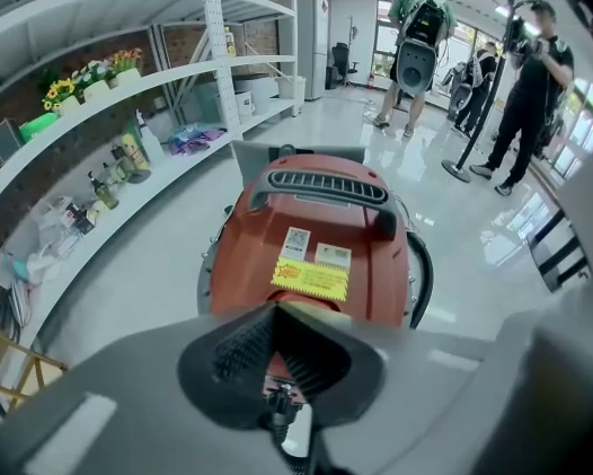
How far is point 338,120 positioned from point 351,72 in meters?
3.26

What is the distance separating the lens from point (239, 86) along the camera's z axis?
856 mm

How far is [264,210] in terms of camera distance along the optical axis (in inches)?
6.21

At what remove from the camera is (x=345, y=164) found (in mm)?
202

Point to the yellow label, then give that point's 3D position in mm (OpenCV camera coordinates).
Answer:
[310,279], at (12, 34, 139)

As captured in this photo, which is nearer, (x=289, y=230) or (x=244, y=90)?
(x=289, y=230)

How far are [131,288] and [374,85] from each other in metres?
5.80

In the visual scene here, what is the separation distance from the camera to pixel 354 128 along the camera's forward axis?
1.43 metres

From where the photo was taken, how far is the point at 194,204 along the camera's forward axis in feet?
2.48

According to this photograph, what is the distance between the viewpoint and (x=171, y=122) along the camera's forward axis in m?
0.92

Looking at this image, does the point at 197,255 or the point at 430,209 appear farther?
the point at 430,209

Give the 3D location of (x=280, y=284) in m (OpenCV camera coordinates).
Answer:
(-0.013, 0.039, 0.137)

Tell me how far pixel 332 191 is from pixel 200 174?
1040 mm

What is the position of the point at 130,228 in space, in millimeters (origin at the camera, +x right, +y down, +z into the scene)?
(-842, -30, 638)

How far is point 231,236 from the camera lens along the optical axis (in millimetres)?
156

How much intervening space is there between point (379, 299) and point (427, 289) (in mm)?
599

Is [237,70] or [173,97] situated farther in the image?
[237,70]

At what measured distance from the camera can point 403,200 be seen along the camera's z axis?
0.84 metres
